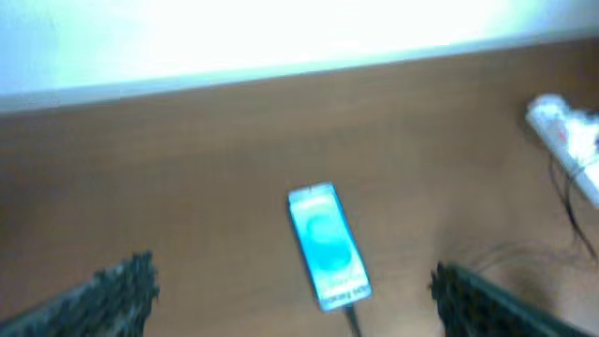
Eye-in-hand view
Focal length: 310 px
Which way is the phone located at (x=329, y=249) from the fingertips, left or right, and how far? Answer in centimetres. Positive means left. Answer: -4.3
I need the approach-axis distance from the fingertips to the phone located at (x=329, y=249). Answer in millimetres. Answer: 272
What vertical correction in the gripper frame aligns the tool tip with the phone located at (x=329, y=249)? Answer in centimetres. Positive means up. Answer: -22.4
